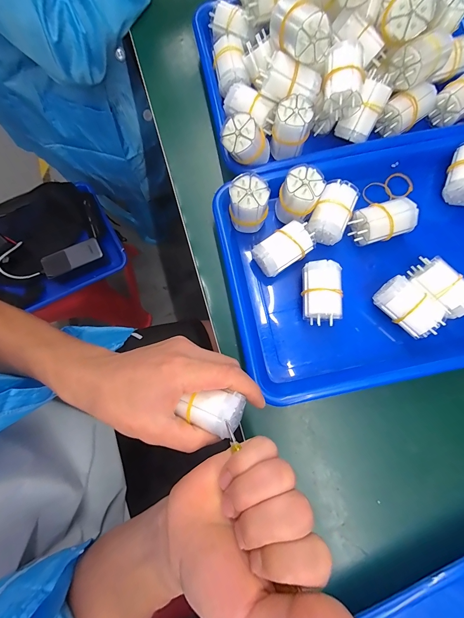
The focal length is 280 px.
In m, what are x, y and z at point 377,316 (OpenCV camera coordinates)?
(0.165, 0.009, 0.321)

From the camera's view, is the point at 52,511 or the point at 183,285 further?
the point at 183,285

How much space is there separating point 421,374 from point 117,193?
0.861 m

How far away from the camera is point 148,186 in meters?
0.786

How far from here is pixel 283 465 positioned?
179mm

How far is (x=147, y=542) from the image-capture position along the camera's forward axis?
221 millimetres

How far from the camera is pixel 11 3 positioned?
0.328 metres

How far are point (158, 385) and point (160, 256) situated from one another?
945mm

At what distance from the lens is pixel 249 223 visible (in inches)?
11.97

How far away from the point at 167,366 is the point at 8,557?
256mm

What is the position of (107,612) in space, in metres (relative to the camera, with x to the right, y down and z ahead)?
(-0.110, 0.269, 0.251)

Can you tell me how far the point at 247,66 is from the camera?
1.072ft

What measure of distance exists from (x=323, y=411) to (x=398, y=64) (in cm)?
37.7

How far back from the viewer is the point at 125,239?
1049mm

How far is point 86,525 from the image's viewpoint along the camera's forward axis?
0.356 meters

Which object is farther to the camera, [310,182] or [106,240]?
[106,240]

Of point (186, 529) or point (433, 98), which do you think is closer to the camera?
point (186, 529)

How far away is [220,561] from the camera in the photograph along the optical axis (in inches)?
6.64

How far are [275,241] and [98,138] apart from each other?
538mm

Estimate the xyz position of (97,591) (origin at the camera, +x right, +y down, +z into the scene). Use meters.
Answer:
(-0.122, 0.256, 0.257)

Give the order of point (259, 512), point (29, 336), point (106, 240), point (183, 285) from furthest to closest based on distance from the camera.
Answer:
point (183, 285) > point (106, 240) > point (29, 336) > point (259, 512)

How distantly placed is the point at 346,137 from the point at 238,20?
195 mm

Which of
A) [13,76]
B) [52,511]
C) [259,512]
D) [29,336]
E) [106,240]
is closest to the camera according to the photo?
[259,512]
